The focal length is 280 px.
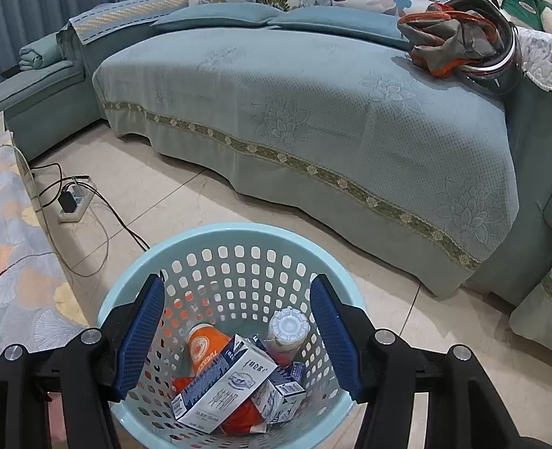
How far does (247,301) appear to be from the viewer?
418mm

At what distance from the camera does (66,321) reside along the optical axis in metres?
0.173

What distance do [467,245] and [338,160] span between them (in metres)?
0.328

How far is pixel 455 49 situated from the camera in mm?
406

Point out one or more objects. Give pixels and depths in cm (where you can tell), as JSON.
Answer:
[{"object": "blue sofa", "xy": [309, 110], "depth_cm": 54.5}, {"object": "helmet", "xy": [483, 46]}, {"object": "power strip", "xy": [72, 216], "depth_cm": 76.9}, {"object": "orange cup", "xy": [204, 348], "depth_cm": 36.4}, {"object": "light blue perforated basket", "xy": [239, 245], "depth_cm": 34.5}, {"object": "white cap", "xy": [287, 329], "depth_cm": 33.3}]

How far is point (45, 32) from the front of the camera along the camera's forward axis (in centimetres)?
127.4

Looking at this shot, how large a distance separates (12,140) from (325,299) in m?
0.766

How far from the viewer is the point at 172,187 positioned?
0.900 meters

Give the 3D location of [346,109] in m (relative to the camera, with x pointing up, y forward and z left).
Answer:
(0.213, 0.497, -0.139)

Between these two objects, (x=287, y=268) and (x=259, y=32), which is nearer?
(x=287, y=268)

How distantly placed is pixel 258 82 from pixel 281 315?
0.478 meters

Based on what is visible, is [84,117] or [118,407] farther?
[84,117]

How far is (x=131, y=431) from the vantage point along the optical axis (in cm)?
16.4

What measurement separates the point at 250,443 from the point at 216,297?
0.218 metres

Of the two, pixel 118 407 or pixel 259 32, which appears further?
pixel 259 32

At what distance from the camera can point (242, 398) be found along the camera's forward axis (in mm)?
293

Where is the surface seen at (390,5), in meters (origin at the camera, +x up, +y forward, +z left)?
(0.710, 0.679, -0.414)

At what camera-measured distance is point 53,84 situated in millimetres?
918
